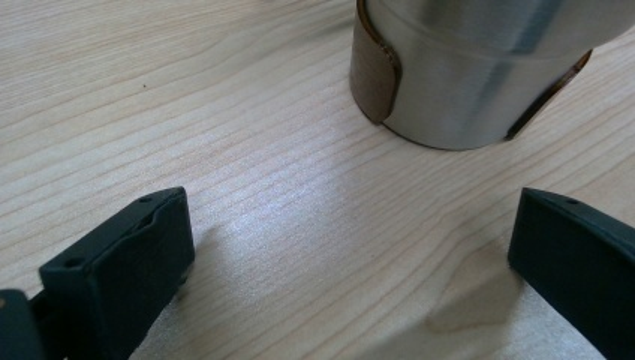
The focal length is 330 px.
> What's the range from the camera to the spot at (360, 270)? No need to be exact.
Along the camera's viewing axis, the spot at (360, 270) is 4 in out.
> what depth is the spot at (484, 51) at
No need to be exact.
The picture puts the spot at (484, 51) at a depth of 3 in.
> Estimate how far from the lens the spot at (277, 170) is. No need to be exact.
The distance between the lens and the spot at (277, 170) is 4 in.
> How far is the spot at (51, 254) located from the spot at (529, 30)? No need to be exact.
A straight line from the spot at (51, 254) to the spot at (529, 30) would be 5 in long.
